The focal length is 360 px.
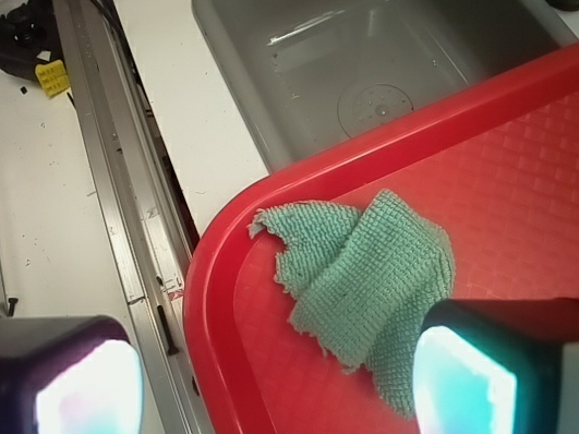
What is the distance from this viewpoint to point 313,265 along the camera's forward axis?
196 millimetres

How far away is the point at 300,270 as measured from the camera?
0.196 meters

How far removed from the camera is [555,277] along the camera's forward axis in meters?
0.198

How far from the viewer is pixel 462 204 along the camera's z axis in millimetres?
209

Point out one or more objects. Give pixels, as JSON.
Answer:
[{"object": "blue cloth", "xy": [369, 280]}, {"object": "tray", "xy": [547, 193]}]

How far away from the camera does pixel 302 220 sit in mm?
195

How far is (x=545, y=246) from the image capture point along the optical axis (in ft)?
0.663

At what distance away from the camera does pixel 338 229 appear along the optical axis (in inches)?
7.73

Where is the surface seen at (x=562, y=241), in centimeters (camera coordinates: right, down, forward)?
(15.3, 1.4, 20.2)

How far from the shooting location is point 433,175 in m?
0.213
